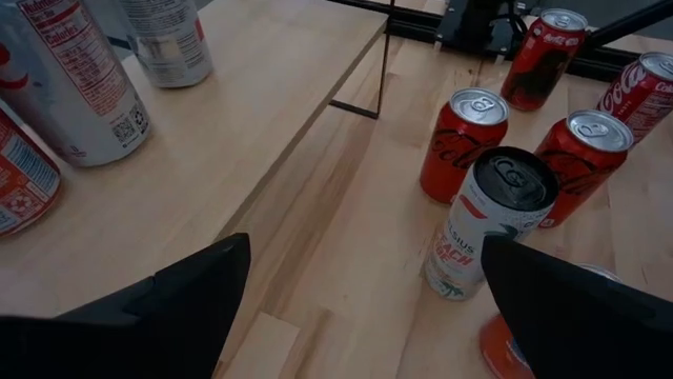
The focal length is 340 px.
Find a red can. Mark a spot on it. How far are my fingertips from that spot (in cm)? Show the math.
Where the fingertips would meet: at (370, 252), depth ≈ 11.0 cm
Red can: at (583, 148), depth ≈ 29.4 cm
Forward = object depth - fingertip depth = 29.4 - 11.0 = 18.4 cm
Right of the fingertips ≈ 20.3 cm
Down from the fingertips ≈ -5.7 cm
Total distance = sqrt(forward^2 + right^2 + down^2) = sqrt(18.4^2 + 20.3^2 + (-5.7)^2) = 28.0 cm
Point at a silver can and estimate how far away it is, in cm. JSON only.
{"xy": [66, 87], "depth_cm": 18.9}
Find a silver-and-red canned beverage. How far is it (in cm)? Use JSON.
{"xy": [508, 193], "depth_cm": 21.9}
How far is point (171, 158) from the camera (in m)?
0.239
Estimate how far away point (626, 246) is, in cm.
37.0
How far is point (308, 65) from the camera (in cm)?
31.2
